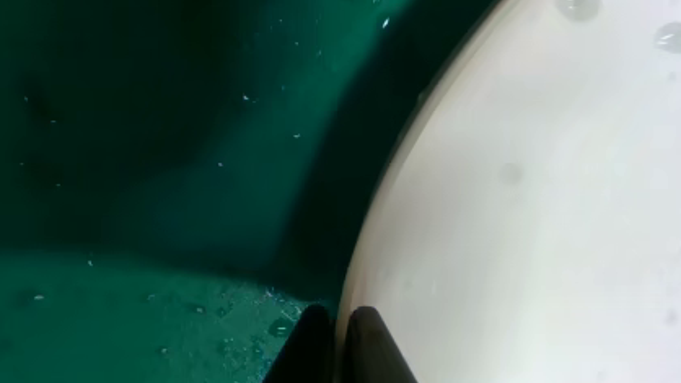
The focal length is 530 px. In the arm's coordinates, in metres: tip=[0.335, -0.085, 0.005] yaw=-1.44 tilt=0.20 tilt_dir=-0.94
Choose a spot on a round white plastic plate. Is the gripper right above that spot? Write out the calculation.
Round white plastic plate: at (603, 271)
Spot straight below the gripper: (326, 298)
Error right in the picture ≈ 0.063 m
Error up in the picture ≈ -0.003 m
Picture right, in the arm's axes = (cos(yaw), sin(yaw)) = (cos(-1.44), sin(-1.44)) = (0.130, -0.991)
Picture up, in the arm's axes = (-sin(yaw), cos(yaw)) = (0.991, 0.130)
Move = error right × picture right + error up × picture up = 0.063 × (0.130, -0.991) + (-0.003) × (0.991, 0.130) = (0.005, -0.063) m
New position = tip + move = (0.335, -0.085) + (0.005, -0.063) = (0.340, -0.148) m
Length of the move = √(0.005² + (-0.063)²) = 0.063 m
Lined up (within 0.02 m)? 0.063 ≥ 0.02, so no
